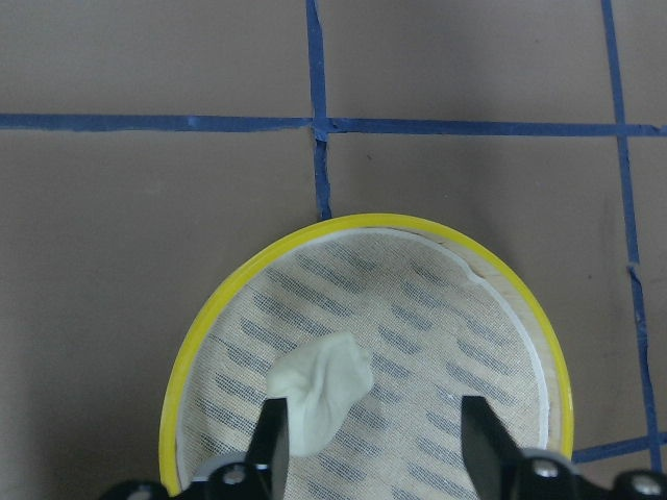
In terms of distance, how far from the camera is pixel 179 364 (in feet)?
0.79

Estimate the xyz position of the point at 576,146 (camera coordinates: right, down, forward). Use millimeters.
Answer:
(181, -80, 364)

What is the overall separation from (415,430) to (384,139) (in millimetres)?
186

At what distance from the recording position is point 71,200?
27.0 cm

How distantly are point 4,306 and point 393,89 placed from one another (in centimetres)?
26.7

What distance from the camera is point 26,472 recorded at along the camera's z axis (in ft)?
0.84

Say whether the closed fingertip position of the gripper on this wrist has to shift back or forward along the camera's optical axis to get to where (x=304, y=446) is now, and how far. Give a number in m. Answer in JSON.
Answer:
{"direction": "forward", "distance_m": 0.094}

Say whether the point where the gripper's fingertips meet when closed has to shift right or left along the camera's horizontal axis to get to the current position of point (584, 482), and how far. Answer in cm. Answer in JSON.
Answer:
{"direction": "right", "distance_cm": 4.4}

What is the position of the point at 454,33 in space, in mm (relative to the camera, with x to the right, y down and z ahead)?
(84, -155, 343)

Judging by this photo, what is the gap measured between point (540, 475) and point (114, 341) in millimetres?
235

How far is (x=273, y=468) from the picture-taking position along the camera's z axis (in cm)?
12.2

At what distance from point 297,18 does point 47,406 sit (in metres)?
0.27

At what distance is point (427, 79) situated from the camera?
335 mm

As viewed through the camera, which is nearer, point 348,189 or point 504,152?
point 348,189

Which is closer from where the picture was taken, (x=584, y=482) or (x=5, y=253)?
(x=584, y=482)

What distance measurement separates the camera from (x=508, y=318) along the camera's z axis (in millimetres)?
298

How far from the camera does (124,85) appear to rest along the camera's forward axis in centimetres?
28.2

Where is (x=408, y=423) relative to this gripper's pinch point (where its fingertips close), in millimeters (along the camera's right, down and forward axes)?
(31, 45, 130)

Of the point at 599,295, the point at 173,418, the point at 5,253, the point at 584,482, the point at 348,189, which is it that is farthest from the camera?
the point at 599,295

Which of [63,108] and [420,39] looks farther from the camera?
[420,39]

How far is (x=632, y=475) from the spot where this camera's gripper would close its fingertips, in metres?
0.08

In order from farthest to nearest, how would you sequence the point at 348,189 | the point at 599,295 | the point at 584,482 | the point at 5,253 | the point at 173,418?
the point at 599,295 > the point at 348,189 > the point at 5,253 > the point at 173,418 > the point at 584,482

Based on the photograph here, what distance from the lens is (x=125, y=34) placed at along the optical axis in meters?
0.28

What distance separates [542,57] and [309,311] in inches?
10.29

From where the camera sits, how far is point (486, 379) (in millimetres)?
300

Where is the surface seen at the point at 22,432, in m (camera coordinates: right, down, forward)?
(-0.167, 0.096, 0.256)

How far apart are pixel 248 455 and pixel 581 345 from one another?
0.30m
